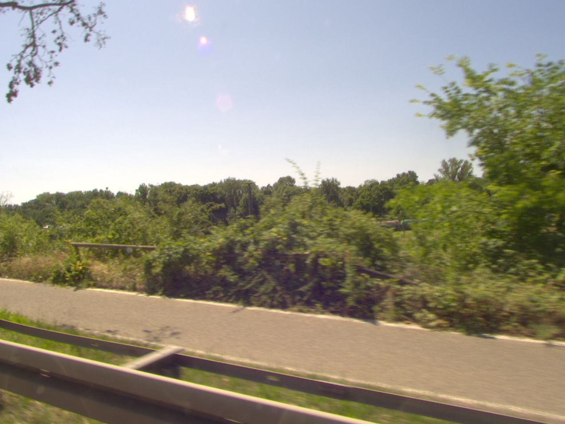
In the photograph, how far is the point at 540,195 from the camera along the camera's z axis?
5.85 meters

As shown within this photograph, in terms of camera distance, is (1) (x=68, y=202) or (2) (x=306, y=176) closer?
(2) (x=306, y=176)

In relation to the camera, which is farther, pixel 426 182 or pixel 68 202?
pixel 68 202

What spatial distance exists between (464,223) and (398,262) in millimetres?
1173

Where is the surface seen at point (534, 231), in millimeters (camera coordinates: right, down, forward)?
(3717, 279, 6601)

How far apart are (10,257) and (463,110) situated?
10.0 m

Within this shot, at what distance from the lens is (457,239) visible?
703 cm

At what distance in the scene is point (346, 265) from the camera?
5937 millimetres

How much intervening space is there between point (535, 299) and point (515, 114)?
9.29 feet

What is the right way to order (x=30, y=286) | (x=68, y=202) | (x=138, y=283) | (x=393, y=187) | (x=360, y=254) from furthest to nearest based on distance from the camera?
1. (x=68, y=202)
2. (x=30, y=286)
3. (x=138, y=283)
4. (x=393, y=187)
5. (x=360, y=254)

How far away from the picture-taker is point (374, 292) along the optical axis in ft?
19.1

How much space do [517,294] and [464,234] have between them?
224 cm

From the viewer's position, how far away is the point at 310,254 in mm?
6157

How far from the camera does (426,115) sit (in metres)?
7.76

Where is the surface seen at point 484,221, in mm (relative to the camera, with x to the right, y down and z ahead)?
(3330, 164, 7328)

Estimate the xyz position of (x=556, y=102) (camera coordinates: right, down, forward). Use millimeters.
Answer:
(3641, -1401, 5990)

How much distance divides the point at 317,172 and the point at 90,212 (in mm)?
6307

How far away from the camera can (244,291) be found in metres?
6.58

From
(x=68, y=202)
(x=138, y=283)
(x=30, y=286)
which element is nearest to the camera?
(x=138, y=283)

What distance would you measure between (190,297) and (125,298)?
1.09 m

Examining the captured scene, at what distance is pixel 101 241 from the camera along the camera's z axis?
9.79 meters

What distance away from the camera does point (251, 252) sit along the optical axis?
6590mm

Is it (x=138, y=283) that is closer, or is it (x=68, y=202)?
(x=138, y=283)
